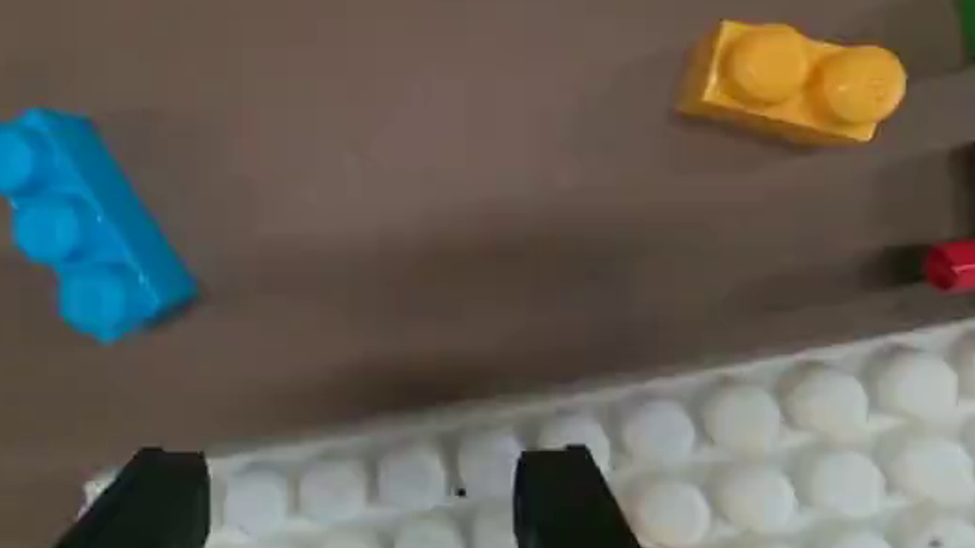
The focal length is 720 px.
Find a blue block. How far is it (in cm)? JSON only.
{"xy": [81, 224], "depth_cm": 27.1}
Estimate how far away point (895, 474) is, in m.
0.27
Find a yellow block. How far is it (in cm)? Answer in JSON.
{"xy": [795, 82], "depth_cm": 24.2}
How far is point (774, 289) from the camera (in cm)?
29.9
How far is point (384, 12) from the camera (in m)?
0.31
